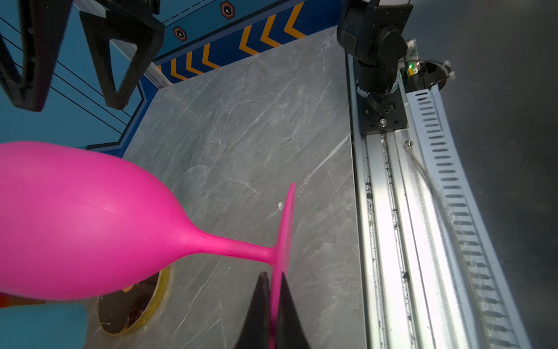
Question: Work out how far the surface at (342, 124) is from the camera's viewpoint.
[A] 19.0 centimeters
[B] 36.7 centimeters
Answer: B

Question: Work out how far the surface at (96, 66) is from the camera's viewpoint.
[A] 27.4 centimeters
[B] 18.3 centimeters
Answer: B

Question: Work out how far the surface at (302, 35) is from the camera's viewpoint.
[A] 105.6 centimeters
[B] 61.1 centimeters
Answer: B

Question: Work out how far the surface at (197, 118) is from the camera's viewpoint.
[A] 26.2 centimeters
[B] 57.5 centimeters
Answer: B

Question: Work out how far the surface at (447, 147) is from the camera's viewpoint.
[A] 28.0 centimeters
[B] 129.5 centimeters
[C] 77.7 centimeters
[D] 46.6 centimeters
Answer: A

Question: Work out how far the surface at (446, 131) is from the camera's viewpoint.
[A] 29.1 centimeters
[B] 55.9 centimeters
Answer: A

